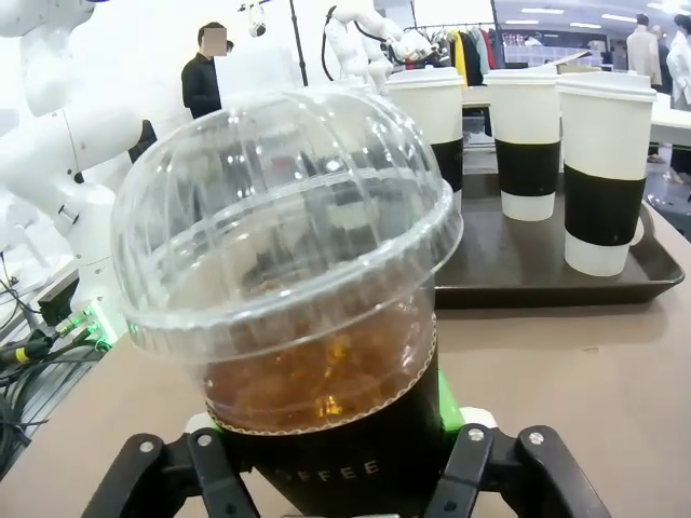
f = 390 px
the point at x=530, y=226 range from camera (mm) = 401
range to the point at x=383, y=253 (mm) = 77
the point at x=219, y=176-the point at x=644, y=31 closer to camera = point at x=219, y=176
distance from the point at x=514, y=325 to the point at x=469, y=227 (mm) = 179
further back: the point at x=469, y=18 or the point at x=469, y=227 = point at x=469, y=18
